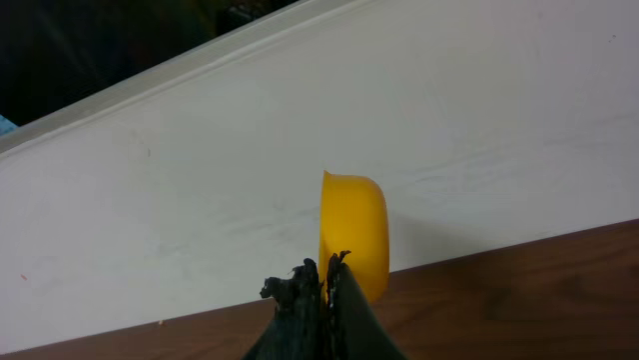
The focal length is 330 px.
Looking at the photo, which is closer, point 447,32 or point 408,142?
point 447,32

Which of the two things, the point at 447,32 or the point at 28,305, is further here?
the point at 28,305

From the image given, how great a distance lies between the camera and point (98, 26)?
4.126 feet

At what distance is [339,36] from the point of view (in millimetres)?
334

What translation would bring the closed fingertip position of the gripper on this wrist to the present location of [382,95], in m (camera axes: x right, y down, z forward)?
(0.074, -0.126, 0.264)

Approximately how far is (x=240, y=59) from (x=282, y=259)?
282mm

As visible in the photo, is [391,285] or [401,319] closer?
[401,319]

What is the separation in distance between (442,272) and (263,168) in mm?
284

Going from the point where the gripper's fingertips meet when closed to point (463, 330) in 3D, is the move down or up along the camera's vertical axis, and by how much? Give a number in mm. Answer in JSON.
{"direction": "down", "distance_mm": 141}

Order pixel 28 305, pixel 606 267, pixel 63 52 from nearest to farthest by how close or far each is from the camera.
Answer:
pixel 606 267, pixel 28 305, pixel 63 52

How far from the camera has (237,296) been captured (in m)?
0.527

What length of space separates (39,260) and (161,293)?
7.88 inches

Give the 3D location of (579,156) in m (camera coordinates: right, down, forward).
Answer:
(0.309, -0.025, 0.377)

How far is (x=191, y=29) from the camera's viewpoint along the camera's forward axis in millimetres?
1331

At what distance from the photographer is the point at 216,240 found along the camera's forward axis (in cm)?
47.2

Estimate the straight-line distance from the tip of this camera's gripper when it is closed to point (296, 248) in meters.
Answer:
0.382

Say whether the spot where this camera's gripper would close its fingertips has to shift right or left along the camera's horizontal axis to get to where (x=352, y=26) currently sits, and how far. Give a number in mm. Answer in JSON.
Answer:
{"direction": "right", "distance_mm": 37}

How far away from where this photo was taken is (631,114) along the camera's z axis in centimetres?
35.1

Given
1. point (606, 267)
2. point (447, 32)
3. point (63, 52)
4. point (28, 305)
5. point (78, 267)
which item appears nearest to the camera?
point (447, 32)

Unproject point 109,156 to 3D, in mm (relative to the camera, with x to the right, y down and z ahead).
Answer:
(-272, -28, 422)

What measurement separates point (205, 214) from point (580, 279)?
1.549 ft

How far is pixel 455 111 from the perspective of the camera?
361mm

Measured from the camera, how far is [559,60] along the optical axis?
33.0cm

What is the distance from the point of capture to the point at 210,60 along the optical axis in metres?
0.363

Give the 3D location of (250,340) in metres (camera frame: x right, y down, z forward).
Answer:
(-0.098, 0.240, 0.478)

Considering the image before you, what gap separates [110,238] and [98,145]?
0.504 ft

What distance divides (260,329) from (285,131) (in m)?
0.306
